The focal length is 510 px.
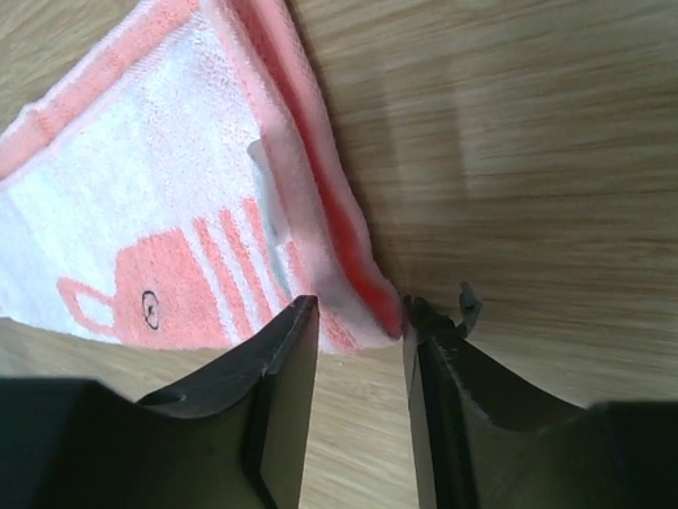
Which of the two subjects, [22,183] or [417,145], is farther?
[22,183]

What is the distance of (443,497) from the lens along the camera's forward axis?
7.6 centimetres

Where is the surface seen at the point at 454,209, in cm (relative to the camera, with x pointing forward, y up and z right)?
(12.7, 1.1, 2.9)

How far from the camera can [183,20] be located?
0.505ft

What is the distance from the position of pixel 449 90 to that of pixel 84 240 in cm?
21.8

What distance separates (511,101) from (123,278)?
0.687 ft

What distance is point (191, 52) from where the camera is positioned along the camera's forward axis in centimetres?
15.6

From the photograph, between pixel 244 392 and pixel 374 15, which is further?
pixel 374 15

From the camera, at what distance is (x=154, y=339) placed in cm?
25.5

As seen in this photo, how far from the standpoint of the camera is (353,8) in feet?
0.402

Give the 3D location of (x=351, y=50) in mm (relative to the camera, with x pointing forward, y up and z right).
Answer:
(128, 51, 3)

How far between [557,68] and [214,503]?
9.5 centimetres

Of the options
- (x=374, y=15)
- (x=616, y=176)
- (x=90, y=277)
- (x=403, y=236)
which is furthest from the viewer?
(x=90, y=277)

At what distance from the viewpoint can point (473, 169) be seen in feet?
0.391

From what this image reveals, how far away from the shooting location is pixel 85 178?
0.235 meters

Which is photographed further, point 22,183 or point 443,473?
point 22,183

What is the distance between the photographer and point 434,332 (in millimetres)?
111

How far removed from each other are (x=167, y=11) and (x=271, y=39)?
43 millimetres

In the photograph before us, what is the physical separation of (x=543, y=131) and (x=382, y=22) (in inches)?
1.80

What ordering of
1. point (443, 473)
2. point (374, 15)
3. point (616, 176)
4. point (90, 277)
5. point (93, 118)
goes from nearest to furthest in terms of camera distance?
point (443, 473) < point (616, 176) < point (374, 15) < point (93, 118) < point (90, 277)

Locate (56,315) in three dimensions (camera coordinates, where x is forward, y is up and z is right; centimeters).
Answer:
(34.9, -4.0, -18.8)

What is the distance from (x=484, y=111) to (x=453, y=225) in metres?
0.030

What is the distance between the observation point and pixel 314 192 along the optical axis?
0.144 metres
